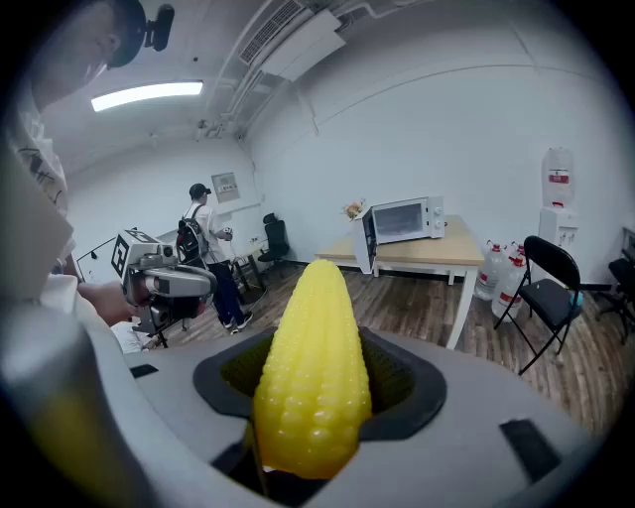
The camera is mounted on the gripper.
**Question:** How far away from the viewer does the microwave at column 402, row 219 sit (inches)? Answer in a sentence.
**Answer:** The z-distance from the camera to the microwave at column 402, row 219 is 31.3 in.

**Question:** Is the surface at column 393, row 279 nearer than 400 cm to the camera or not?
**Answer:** Yes.

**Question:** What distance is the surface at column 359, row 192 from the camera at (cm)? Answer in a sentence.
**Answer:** From where the picture was taken, the surface at column 359, row 192 is about 168.2 cm away.

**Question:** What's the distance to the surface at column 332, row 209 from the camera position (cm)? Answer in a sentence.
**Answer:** The depth of the surface at column 332, row 209 is 203.0 cm.

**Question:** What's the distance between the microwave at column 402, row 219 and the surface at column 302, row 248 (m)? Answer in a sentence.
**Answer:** Going straight from the microwave at column 402, row 219 to the surface at column 302, row 248 covers 2.169 m.

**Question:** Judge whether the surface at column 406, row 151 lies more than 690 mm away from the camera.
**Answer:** Yes.

